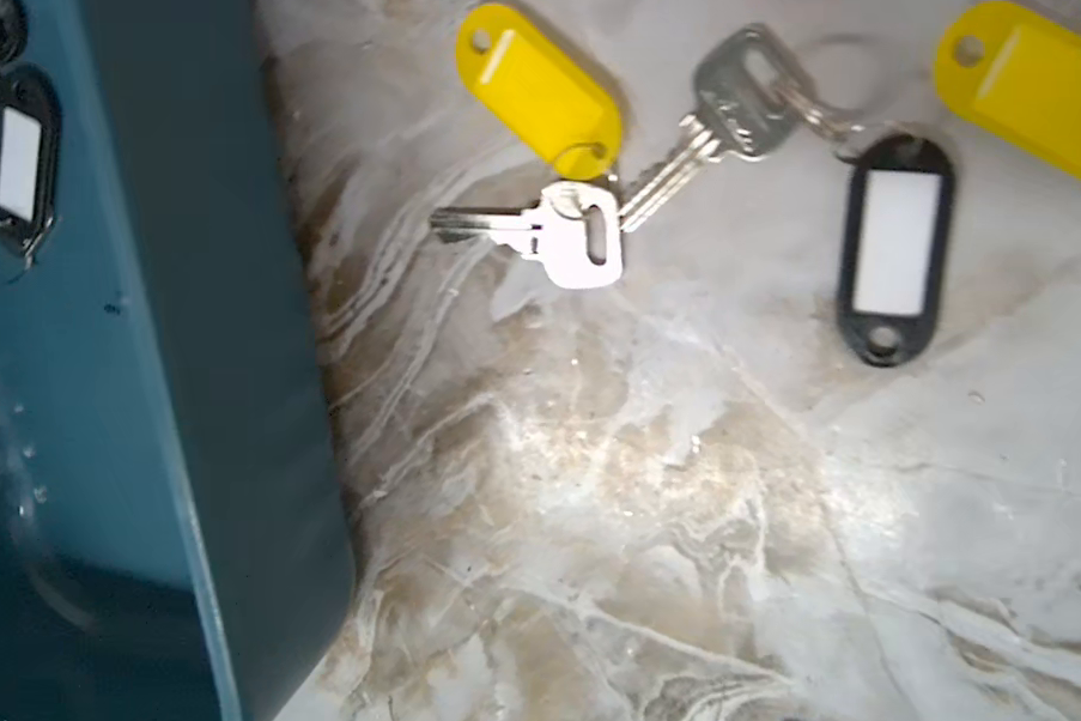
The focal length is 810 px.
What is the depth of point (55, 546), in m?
0.284
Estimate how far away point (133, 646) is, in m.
0.272
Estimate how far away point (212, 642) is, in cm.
17.7
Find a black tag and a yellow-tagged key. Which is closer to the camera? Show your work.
Black tag: at (906, 182), depth ≈ 17.3 cm
Yellow-tagged key: at (515, 67), depth ≈ 19.3 cm
Compare the depths: 17.3 < 19.3
Closer to the camera: black tag
